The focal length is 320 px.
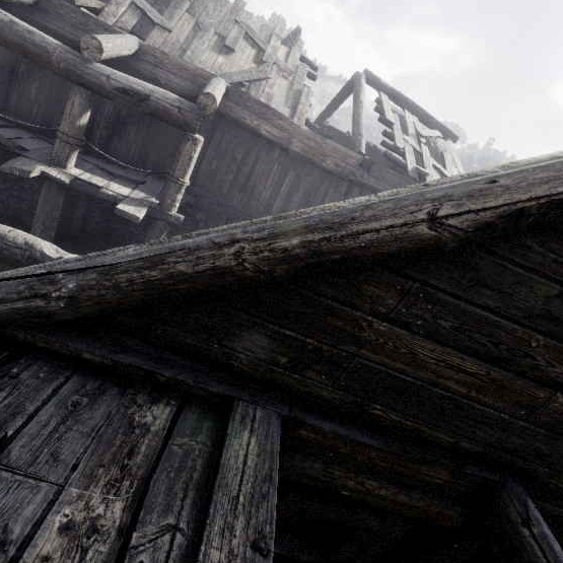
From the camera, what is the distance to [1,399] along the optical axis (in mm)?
1986

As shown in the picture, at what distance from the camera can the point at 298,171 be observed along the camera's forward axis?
983 centimetres

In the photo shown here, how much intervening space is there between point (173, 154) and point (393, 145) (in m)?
7.08

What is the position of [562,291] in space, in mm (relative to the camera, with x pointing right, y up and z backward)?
(1871, -69, -2210)

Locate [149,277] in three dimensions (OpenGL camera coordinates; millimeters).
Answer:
(-825, 24, -2008)

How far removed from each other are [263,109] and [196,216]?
3.58m

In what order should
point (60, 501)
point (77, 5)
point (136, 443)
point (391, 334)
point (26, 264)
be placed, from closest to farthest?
point (60, 501) → point (136, 443) → point (391, 334) → point (26, 264) → point (77, 5)

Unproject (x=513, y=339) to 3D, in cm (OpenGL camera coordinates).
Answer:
(166, -42, -237)

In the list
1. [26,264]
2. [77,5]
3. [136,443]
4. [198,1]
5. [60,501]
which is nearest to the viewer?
[60,501]

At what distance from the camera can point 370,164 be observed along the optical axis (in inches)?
401

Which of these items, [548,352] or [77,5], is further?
[77,5]

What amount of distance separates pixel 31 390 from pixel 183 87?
8490 millimetres

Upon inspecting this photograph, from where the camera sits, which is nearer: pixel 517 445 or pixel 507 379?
pixel 507 379

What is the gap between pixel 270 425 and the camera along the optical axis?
93.2 inches

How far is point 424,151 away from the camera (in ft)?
38.4

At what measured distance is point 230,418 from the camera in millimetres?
2295

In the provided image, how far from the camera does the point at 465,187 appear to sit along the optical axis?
70.8 inches

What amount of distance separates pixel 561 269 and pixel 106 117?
977cm

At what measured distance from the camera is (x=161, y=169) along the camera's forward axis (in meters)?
9.14

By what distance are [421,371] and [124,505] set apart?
84.2 inches

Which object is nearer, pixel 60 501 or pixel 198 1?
pixel 60 501

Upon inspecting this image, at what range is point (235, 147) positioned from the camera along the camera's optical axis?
9.24m

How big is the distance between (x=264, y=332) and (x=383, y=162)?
699 inches
